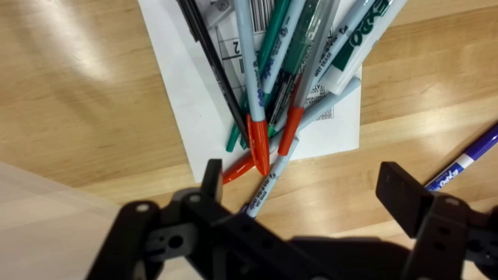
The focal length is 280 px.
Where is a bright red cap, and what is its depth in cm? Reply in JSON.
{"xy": [296, 111], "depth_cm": 21.8}
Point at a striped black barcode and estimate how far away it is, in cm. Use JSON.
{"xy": [263, 16], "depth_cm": 19.6}
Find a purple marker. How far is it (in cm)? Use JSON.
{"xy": [486, 141], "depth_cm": 27.9}
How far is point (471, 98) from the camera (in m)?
0.262
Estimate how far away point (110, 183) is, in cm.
24.7
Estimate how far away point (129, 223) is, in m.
0.096
